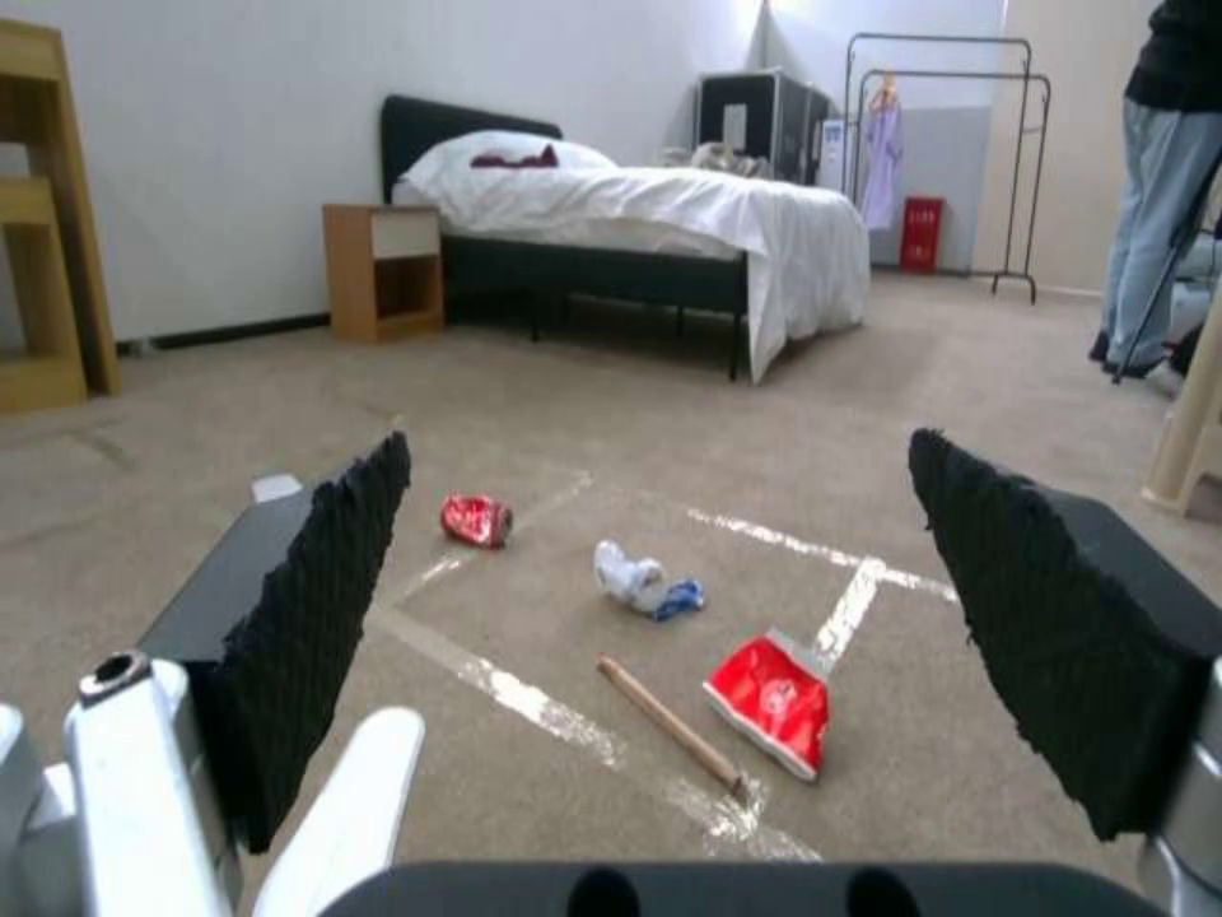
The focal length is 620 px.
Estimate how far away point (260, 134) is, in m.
2.650
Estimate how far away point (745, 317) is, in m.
2.278
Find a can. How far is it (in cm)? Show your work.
Location: (476, 521)
Edge pixels: (441, 512), (510, 529)
Apparent size = √((510 - 441)² + (529 - 512)²) = 71 px
Actual size ≈ 14.1 cm
Depth = focal length × actual size / apparent size = 620 × 14.1 / 71 = 123.1 cm
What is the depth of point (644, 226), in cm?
239.0
